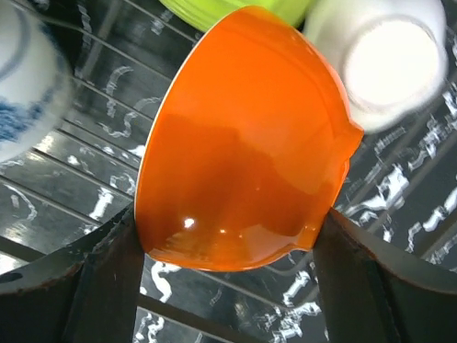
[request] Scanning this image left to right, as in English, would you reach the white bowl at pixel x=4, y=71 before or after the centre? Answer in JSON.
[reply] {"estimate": "before"}
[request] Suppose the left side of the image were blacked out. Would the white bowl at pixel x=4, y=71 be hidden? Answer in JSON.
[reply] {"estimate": "yes"}
